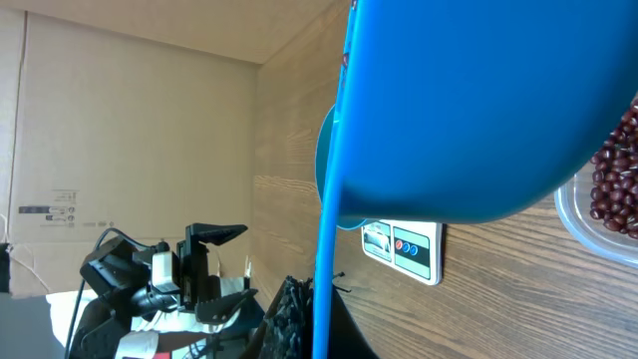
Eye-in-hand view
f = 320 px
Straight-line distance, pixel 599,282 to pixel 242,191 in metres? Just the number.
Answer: 1.042
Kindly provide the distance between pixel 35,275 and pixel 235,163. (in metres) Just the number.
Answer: 0.652
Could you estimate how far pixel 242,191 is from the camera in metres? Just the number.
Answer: 1.173
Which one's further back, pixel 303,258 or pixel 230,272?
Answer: pixel 230,272
